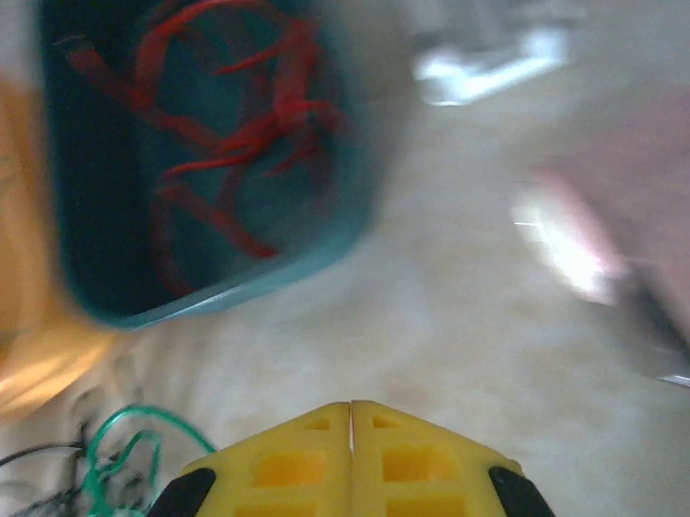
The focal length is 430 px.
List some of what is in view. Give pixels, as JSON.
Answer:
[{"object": "green cable", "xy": [138, 408]}]

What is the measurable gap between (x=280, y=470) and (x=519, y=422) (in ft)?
0.450

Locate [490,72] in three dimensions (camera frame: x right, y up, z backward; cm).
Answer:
(6.3, 8.4, -18.5)

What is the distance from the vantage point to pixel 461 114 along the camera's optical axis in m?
0.206

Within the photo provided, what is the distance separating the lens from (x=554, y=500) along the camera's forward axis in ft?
0.553

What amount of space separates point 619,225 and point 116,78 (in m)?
0.298

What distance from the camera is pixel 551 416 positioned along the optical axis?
17.2cm

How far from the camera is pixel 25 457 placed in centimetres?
28.0

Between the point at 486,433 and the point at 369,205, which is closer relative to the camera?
the point at 486,433

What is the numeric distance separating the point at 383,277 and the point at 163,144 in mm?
172

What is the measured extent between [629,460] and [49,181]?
0.286 meters

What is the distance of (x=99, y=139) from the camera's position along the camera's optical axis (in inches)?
9.71

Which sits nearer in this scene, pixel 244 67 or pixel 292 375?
pixel 292 375

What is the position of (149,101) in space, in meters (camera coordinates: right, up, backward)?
(-0.131, 0.108, -0.282)

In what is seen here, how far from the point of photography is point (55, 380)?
0.262m

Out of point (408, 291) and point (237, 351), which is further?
point (237, 351)

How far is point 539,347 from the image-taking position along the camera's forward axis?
0.583 feet

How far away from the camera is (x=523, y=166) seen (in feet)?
0.630
